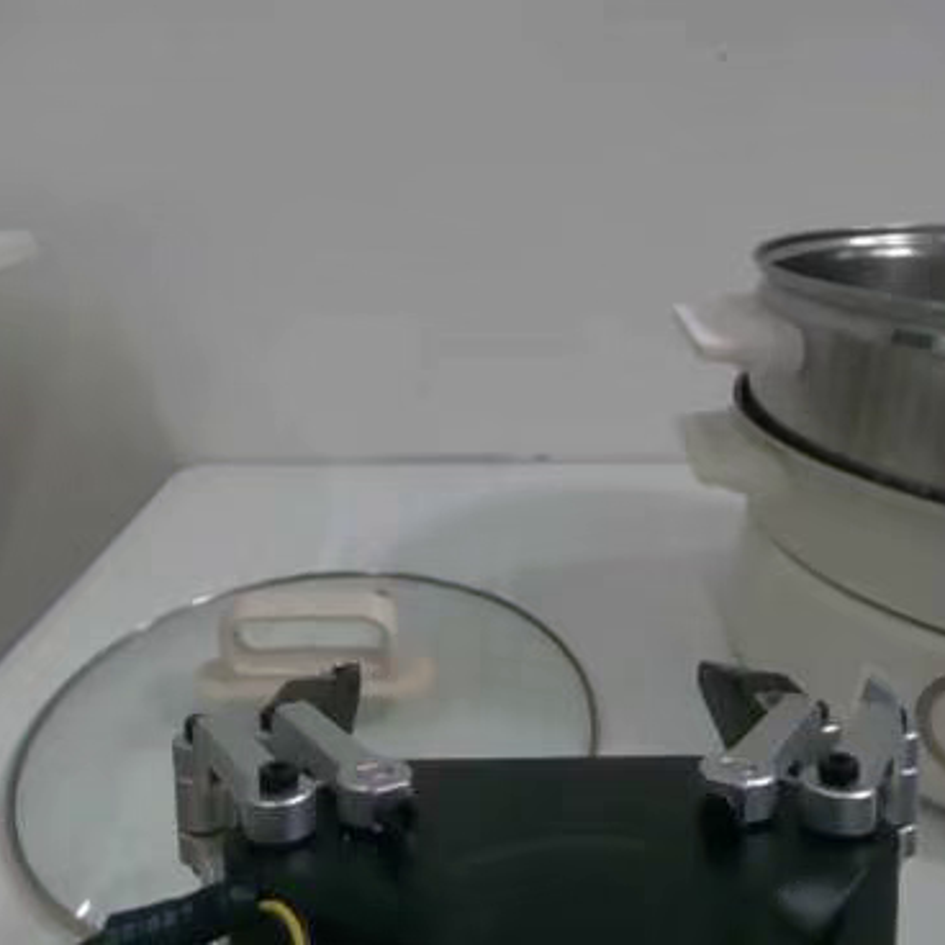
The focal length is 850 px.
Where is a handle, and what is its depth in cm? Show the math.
Position in the image: (733, 332)
Endpoints: (686, 333), (799, 333)
Apparent size = 799 - 686 = 113 px
Actual size ≈ 4.8 cm
Depth = focal length · actual size / apparent size = 850 · 4.8 / 113 = 36.1 cm
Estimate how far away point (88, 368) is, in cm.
72.6
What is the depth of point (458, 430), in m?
0.744
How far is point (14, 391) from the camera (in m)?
0.733
